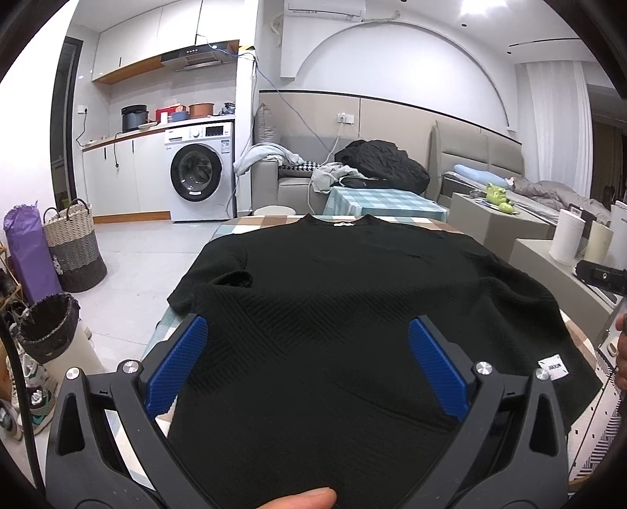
Which is more close to camera, point (350,203) or point (391,85)?
(a) point (391,85) (b) point (350,203)
b
1.1 m — is point (379,264) closer than that to the camera?
(a) No (b) Yes
b
Taking depth into account, what's the distance between point (332,128) and point (452,139)?
(a) 1.9 m (b) 1.1 m
a
Measure how far point (355,223) and point (391,85) are from each other.
(a) 5.9 m (b) 2.9 m
b
how far apart point (399,99) and point (379,264)
(a) 3.2 m (b) 1.8 m
a
How far from the camera would you say point (332,128) is?
(a) 2.8 m (b) 1.2 m (c) 4.2 m (d) 1.8 m
a
Along the viewing direction, how far away is point (355,223)?
(a) 0.5 m (b) 0.8 m
b
Work out how far point (399,99) is from the camera's viewpoint.
(a) 2.7 m (b) 5.2 m (c) 9.8 m
a
